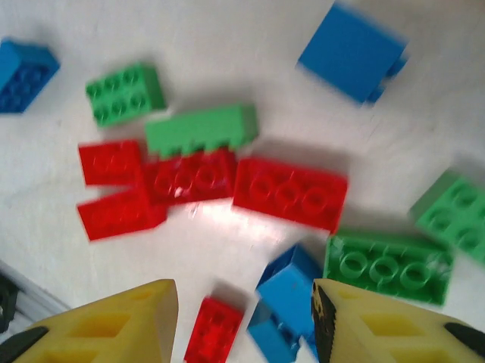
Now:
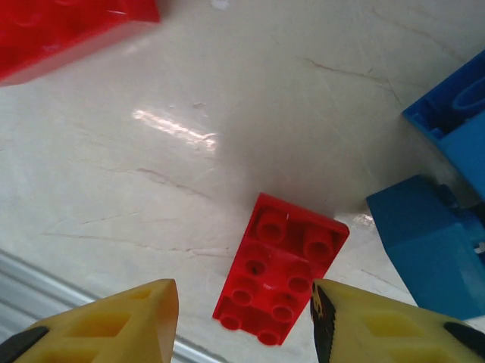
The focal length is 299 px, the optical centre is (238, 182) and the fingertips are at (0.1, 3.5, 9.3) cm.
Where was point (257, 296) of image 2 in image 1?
[203, 349]
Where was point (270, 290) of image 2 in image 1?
[209, 346]
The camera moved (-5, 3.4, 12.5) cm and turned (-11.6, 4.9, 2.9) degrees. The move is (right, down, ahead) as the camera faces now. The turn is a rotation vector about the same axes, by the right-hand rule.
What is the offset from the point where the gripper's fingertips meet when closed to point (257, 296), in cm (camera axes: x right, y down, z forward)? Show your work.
Same point in image 1: (203, 349)
Lens distortion: small
Without the rotation = (203, 349) rotated by (11.6, -4.9, -2.9) degrees = (187, 280)
Disparity in x = 187 - 257 = -70 px
Pixels from centre = 187 - 238 = -51 px
Depth = (focal length × move right - pixels from centre × move ahead) / disparity = (299 × (-5) - (-51) × 12.5) / (-70) = (-1495 - (-637.5)) / (-70) = -857.5 / (-70) = 12.2 cm
Right of the camera = (x - centre x) × depth / focal length = (257 - 238) × 12.2 / 299 = 0.8 cm
Down from the camera = (y - centre y) × depth / focal length = (296 - 182) × 12.2 / 299 = 4.7 cm
Offset = (right, down, depth) - fingertips = (0.8, 4.7, 12.2) - (0.1, 3.5, 9.3) = (0.7, 1.2, 2.9) cm
Between the fingers? no
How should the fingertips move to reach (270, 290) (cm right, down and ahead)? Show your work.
Same point in image 1: (209, 346)
Lens distortion: small
Without the rotation = (209, 346) rotated by (11.6, -4.9, -2.9) degrees = (193, 277)
Disparity in x = 193 - 270 = -77 px
Pixels from centre = 193 - 238 = -45 px
Depth = (focal length × move right - pixels from centre × move ahead) / disparity = (299 × (-5) - (-45) × 12.5) / (-77) = (-1495 - (-562.5)) / (-77) = -932.5 / (-77) = 12.1 cm
Right of the camera = (x - centre x) × depth / focal length = (270 - 238) × 12.1 / 299 = 1.3 cm
Down from the camera = (y - centre y) × depth / focal length = (290 - 182) × 12.1 / 299 = 4.4 cm
Offset = (right, down, depth) - fingertips = (1.3, 4.4, 12.1) - (0.1, 3.5, 9.3) = (1.2, 0.9, 2.8) cm
Between the fingers? no
